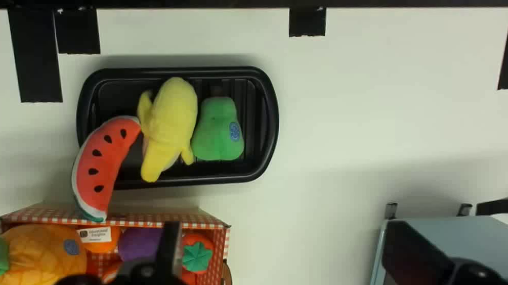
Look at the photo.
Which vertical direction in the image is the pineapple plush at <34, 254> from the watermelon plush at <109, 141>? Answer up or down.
Down.
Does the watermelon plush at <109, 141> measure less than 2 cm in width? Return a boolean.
False
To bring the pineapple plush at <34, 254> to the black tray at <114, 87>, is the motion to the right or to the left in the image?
Right.
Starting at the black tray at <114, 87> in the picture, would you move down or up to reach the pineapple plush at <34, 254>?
Down.
